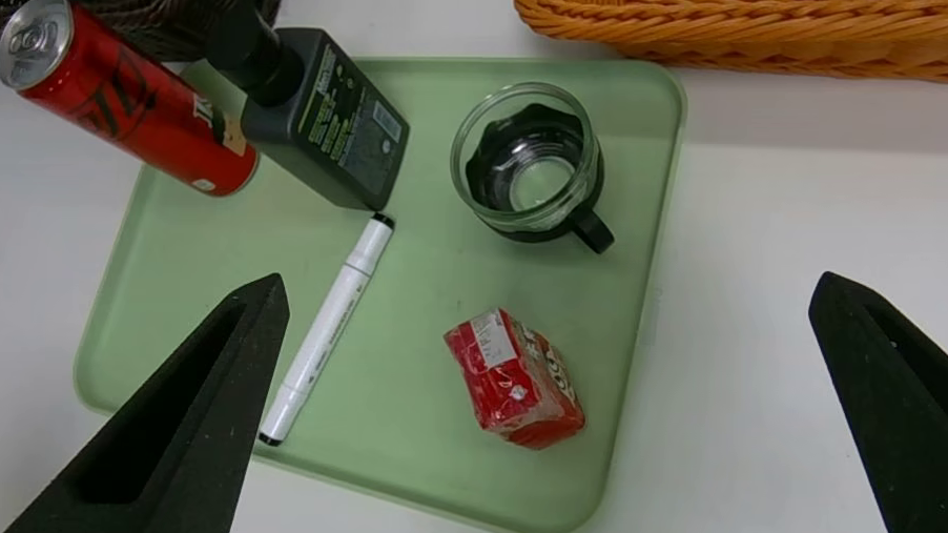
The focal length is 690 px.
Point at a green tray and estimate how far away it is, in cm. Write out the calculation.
Position in the image: (386, 437)
Endpoints: (419, 506), (540, 62)
Size in the image = √((540 − 419)² + (506 − 62)²) = 460 px
Real size ≈ 27.1 cm
Depth = focal length × real size ÷ size in the image = 690 × 27.1 ÷ 460 = 40.6 cm
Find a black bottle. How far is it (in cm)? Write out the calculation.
Position in the image: (321, 122)
Endpoints: (223, 16), (388, 198)
Size in the image = √((388 − 223)² + (198 − 16)²) = 246 px
Real size ≈ 13.5 cm
Depth = focal length × real size ÷ size in the image = 690 × 13.5 ÷ 246 = 37.9 cm
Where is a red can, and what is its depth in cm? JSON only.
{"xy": [74, 69], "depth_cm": 34.7}
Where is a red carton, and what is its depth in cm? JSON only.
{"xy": [527, 406], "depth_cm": 27.3}
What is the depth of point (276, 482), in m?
0.401
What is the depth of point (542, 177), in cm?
39.7
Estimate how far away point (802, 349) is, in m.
0.330
